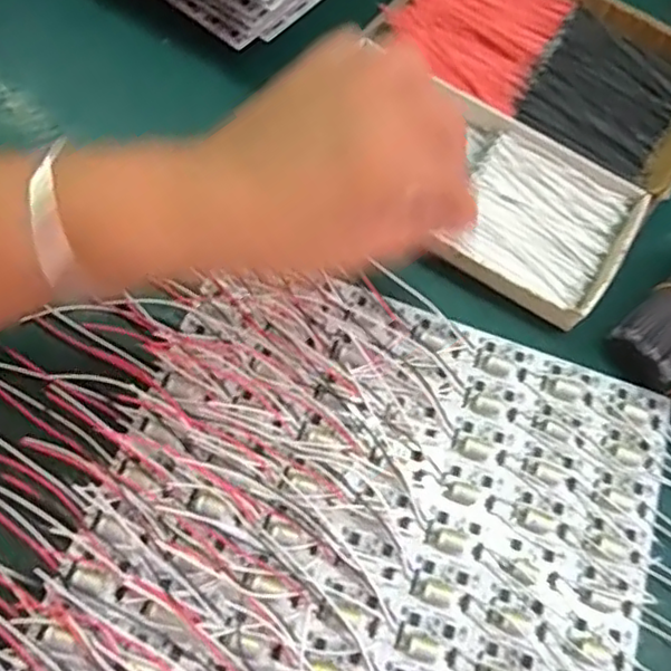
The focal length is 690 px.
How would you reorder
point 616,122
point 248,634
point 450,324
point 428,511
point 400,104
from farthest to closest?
point 616,122, point 450,324, point 428,511, point 248,634, point 400,104

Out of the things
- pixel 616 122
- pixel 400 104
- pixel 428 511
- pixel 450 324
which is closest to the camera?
pixel 400 104

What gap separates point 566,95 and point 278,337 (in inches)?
8.97

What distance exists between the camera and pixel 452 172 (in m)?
0.267

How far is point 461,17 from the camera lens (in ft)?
1.362

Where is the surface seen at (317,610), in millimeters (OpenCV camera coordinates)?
(-7, 116, 297)

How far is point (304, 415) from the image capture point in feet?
1.078

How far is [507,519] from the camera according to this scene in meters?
0.318

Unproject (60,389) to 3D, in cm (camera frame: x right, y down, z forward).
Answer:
(-12.6, 2.5, 32.1)

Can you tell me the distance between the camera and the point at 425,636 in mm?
297

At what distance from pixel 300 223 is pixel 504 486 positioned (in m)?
0.163

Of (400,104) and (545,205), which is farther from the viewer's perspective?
(545,205)

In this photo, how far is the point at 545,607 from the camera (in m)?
0.305

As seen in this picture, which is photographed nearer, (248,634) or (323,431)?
(248,634)

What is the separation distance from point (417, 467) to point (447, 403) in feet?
0.118

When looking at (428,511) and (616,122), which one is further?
(616,122)

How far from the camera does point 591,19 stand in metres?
0.414

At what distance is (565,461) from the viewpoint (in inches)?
13.02

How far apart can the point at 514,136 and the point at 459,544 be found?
0.226 metres

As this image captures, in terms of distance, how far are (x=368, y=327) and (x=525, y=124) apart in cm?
15.5

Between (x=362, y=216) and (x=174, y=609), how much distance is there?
6.95 inches

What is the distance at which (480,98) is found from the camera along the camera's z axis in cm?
38.8

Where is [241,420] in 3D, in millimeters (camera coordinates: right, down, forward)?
(-43, 39, 320)
